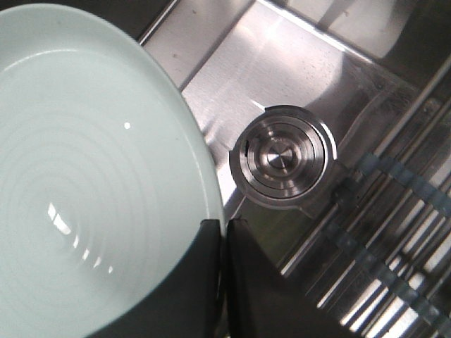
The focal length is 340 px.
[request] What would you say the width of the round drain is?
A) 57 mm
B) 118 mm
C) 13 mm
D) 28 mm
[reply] B)
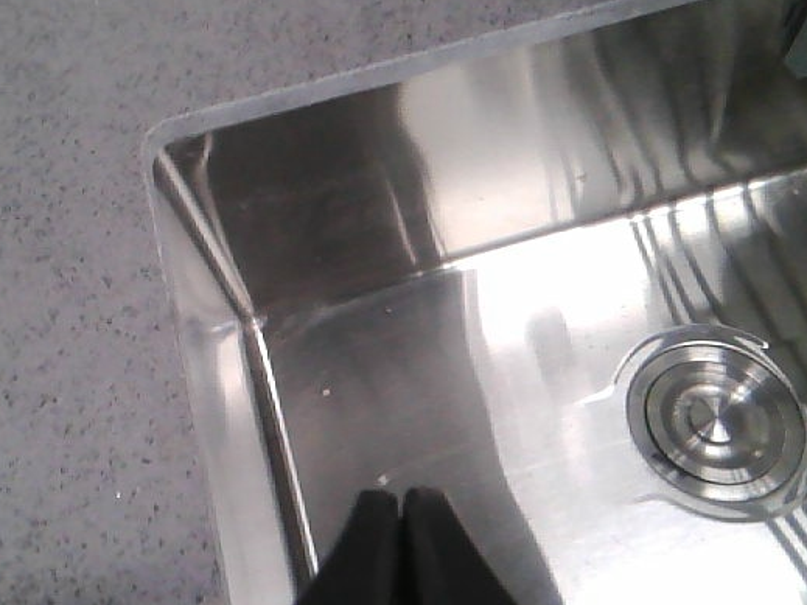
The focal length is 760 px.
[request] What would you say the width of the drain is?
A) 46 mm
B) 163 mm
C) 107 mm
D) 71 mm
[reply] C)
